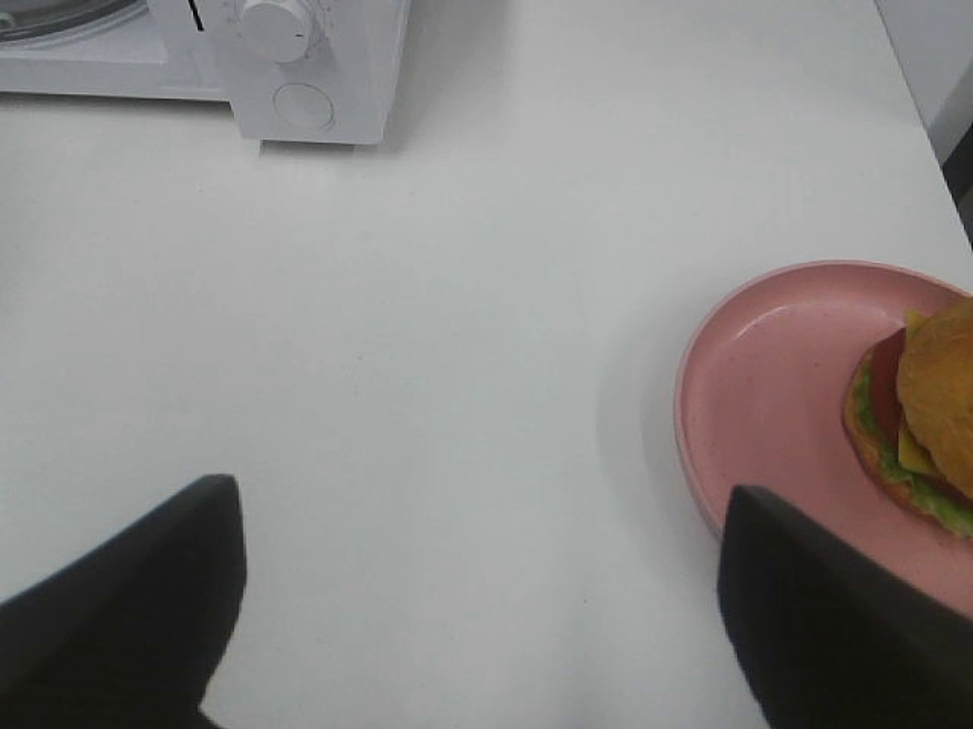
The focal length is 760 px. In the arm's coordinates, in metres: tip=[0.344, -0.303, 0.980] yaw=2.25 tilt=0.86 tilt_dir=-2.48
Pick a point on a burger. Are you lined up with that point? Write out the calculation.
Burger: at (909, 391)
Going straight down, the gripper lands at: (463, 671)
Offset right in the image ≈ 0.195 m
Offset up in the image ≈ 0.108 m
Image right, in the arm's axes = (cos(yaw), sin(yaw)) = (cos(2.25), sin(2.25)) = (-0.628, 0.778)
Image up, in the arm's axes = (-sin(yaw), cos(yaw)) = (-0.778, -0.628)
Move = offset right * image right + offset up * image up = 0.195 * (-0.628, 0.778) + 0.108 * (-0.778, -0.628) = (-0.206, 0.084) m
Target = tip + move = (0.344, -0.303) + (-0.206, 0.084) = (0.138, -0.219) m
Length of the move = sqrt((-0.206)^2 + 0.084^2) = 0.222 m
Lined up (within 0.02 m)? 0.222 >= 0.02, so no
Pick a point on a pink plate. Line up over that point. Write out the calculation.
Pink plate: at (768, 363)
Going straight down, the gripper lands at: (463, 671)
Offset right in the image ≈ 0.161 m
Offset up in the image ≈ 0.148 m
Image right, in the arm's axes = (cos(yaw), sin(yaw)) = (cos(2.25), sin(2.25)) = (-0.628, 0.778)
Image up, in the arm's axes = (-sin(yaw), cos(yaw)) = (-0.778, -0.628)
Move = offset right * image right + offset up * image up = 0.161 * (-0.628, 0.778) + 0.148 * (-0.778, -0.628) = (-0.216, 0.032) m
Target = tip + move = (0.344, -0.303) + (-0.216, 0.032) = (0.128, -0.271) m
Length of the move = sqrt((-0.216)^2 + 0.032^2) = 0.218 m
Lined up already (within 0.02 m)? 0.218 >= 0.02, so no
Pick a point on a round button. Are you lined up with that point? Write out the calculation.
Round button: at (301, 105)
Going straight down, the gripper lands at: (463, 671)
Offset right in the image ≈ -0.101 m
Offset up in the image ≈ 0.318 m
Image right, in the arm's axes = (cos(yaw), sin(yaw)) = (cos(2.25), sin(2.25)) = (-0.628, 0.778)
Image up, in the arm's axes = (-sin(yaw), cos(yaw)) = (-0.778, -0.628)
Move = offset right * image right + offset up * image up = -0.101 * (-0.628, 0.778) + 0.318 * (-0.778, -0.628) = (-0.184, -0.278) m
Target = tip + move = (0.344, -0.303) + (-0.184, -0.278) = (0.160, -0.581) m
Length of the move = sqrt((-0.184)^2 + (-0.278)^2) = 0.333 m
Lined up (within 0.02 m)? 0.333 >= 0.02, so no
